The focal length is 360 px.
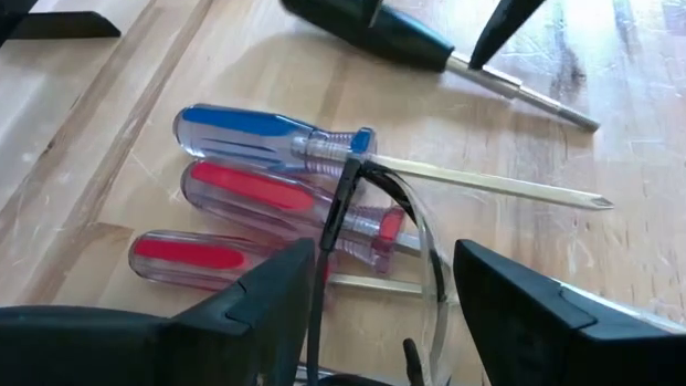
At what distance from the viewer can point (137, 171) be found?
0.203m

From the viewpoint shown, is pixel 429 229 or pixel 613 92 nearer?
pixel 429 229

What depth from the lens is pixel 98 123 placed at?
0.226 meters

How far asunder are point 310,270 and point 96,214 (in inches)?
6.17

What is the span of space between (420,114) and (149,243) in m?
0.149

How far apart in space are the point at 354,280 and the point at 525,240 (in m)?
0.078

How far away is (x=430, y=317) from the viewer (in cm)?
14.6

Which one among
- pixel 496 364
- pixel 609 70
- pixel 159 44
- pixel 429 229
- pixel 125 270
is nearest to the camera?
pixel 496 364

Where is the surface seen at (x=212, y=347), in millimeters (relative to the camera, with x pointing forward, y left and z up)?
(46, 17, -20)

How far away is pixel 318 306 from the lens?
0.145 meters

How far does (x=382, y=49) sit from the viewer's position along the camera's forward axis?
213 mm

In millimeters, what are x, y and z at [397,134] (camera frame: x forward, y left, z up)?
(194, -29, 32)

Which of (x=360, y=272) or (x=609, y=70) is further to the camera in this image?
(x=609, y=70)

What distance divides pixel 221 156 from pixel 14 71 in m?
0.215

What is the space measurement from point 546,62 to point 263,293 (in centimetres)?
21.2

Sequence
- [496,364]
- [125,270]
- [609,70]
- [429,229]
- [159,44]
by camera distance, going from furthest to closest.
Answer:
[159,44], [609,70], [125,270], [429,229], [496,364]

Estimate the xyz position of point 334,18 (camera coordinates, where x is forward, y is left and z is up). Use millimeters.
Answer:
(215, 5, 105)

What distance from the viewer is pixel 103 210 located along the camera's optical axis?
0.634 ft

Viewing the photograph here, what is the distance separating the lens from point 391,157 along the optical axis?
18.7 cm

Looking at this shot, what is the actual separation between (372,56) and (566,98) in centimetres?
11.2

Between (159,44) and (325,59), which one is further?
(159,44)

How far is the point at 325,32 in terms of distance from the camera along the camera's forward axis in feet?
0.788

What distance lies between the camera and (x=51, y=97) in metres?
0.243
